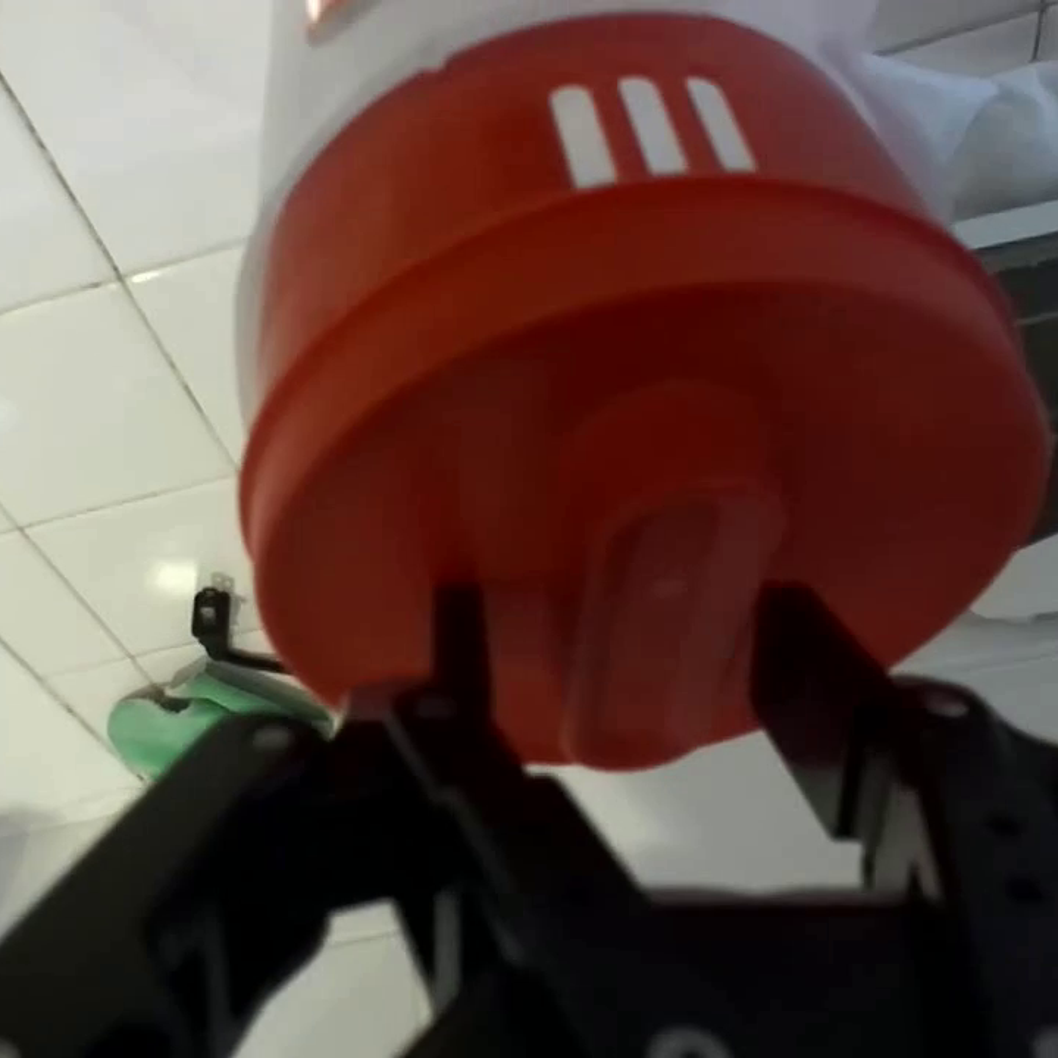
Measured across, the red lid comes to 10 centimetres.
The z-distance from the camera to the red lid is 13 centimetres.
